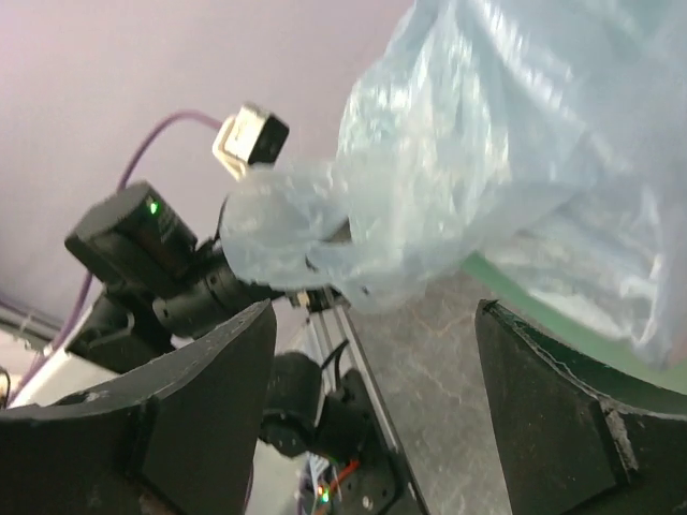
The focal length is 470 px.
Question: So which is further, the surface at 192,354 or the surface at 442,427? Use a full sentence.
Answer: Of the surface at 192,354 and the surface at 442,427, the more distant from the viewpoint is the surface at 442,427.

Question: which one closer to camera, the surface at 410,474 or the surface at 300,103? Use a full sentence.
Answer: For the surface at 410,474 versus the surface at 300,103, closer to the camera is the surface at 410,474.

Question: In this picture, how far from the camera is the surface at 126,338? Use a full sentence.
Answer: Seen from the camera, the surface at 126,338 lies at a depth of 358 mm.

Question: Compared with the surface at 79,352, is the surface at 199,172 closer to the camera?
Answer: No

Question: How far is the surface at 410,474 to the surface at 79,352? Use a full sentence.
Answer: The distance separating the surface at 410,474 and the surface at 79,352 is roughly 310 mm.

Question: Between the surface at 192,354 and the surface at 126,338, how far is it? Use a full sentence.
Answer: Taking depth into account, the surface at 126,338 and the surface at 192,354 are 291 mm apart.

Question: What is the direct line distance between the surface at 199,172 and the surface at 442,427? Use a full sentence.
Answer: The segment joining the surface at 199,172 and the surface at 442,427 has a length of 481 mm.

